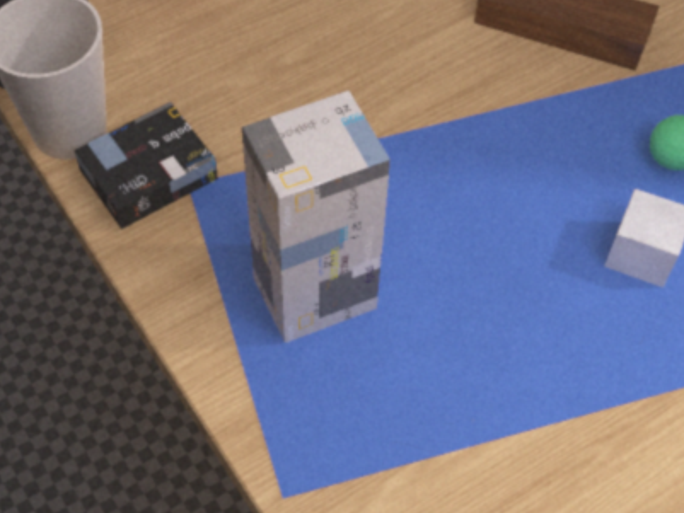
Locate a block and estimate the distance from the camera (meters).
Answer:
(565, 14), 0.979 meters

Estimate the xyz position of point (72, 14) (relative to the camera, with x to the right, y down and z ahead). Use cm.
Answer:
(-20.9, -18.8, 88.2)

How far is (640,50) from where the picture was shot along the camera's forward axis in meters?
0.967

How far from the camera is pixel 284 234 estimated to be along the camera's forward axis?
2.360 feet

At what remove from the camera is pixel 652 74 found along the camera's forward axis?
98.4 centimetres

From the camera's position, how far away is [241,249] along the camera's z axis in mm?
879

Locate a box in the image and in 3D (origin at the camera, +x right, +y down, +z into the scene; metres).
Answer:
(145, 164), at (-0.152, -0.072, 0.887)

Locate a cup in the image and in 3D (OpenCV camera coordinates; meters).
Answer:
(48, 46), at (-0.234, -0.168, 0.908)

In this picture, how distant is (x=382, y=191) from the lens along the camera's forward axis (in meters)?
0.729

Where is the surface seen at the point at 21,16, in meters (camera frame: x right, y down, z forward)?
(-0.247, -0.186, 0.876)

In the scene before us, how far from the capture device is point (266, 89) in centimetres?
97.0

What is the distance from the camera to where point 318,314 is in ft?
2.694

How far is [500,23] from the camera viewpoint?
1.003m
